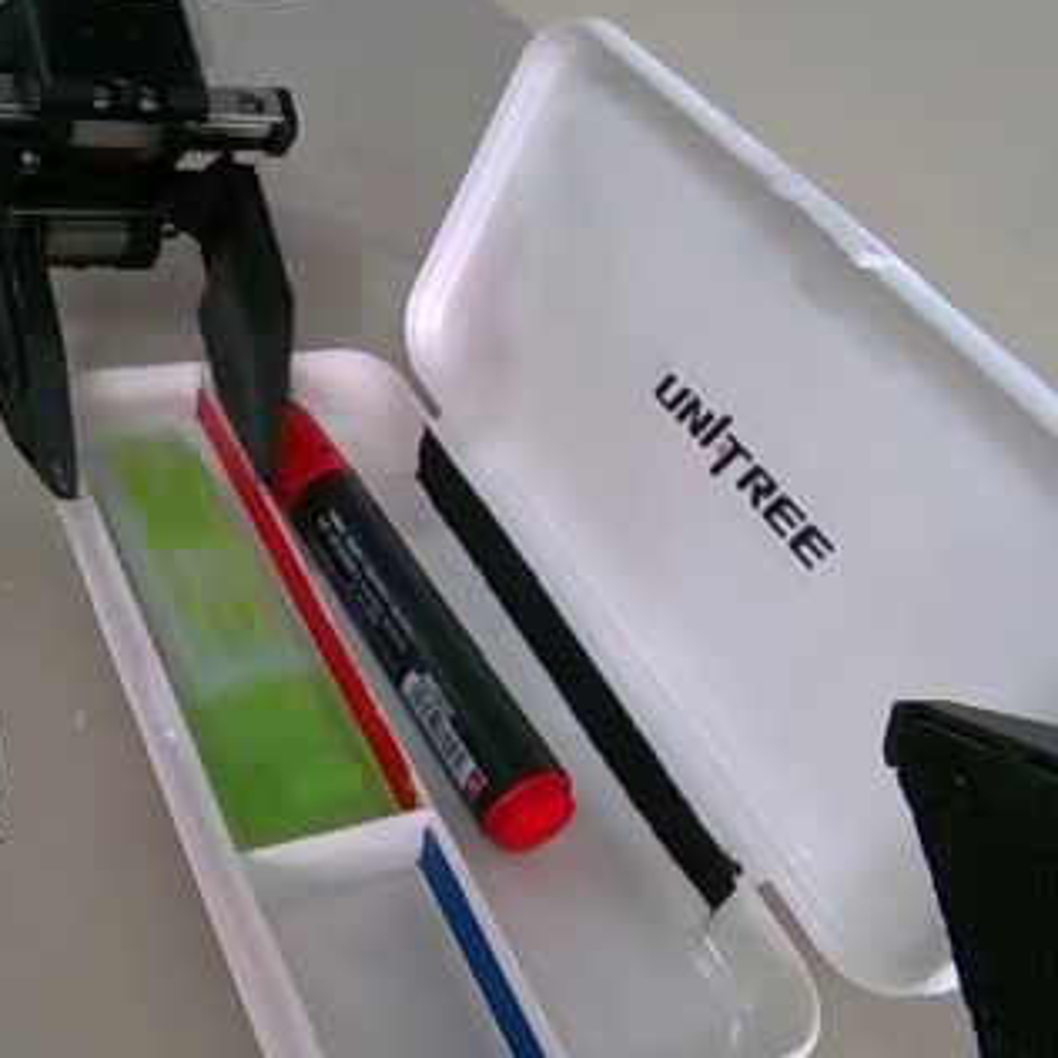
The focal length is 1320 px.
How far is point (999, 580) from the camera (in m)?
0.206
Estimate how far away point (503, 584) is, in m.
0.288
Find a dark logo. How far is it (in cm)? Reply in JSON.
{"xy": [738, 470], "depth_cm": 24.8}
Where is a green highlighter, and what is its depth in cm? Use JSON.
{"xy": [282, 748], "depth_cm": 23.9}
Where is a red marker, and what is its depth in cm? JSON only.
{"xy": [483, 741], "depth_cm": 24.0}
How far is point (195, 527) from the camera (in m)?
0.277
